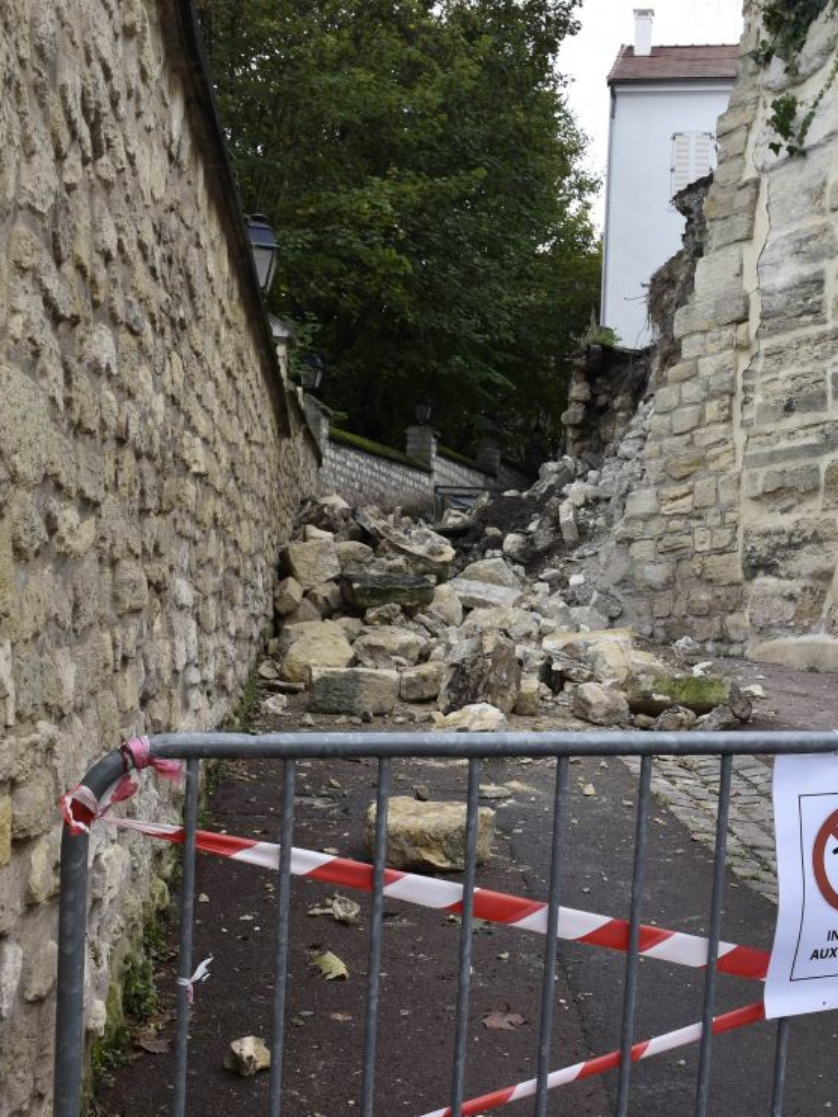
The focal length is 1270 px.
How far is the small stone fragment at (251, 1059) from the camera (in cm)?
297.5
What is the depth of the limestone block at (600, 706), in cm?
760.5
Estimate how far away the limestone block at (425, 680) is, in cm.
786.7
